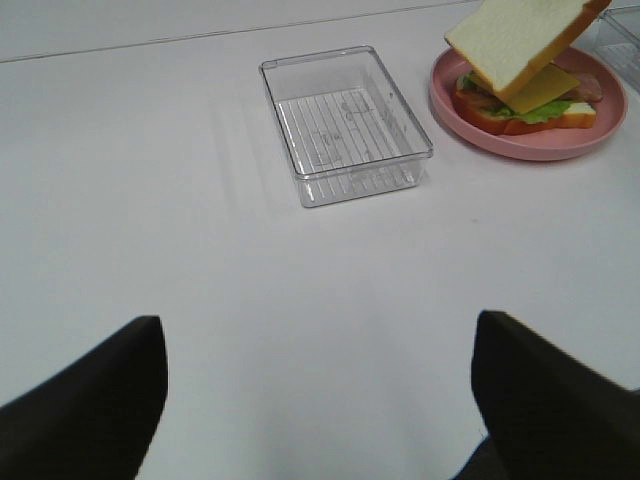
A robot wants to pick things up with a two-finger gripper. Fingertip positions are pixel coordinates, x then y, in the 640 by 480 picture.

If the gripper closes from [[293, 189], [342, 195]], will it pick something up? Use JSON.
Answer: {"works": false, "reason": "too_narrow"}

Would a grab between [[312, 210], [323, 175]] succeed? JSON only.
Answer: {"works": true}

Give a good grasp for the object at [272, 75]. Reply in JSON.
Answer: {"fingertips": [[252, 131], [298, 125]]}

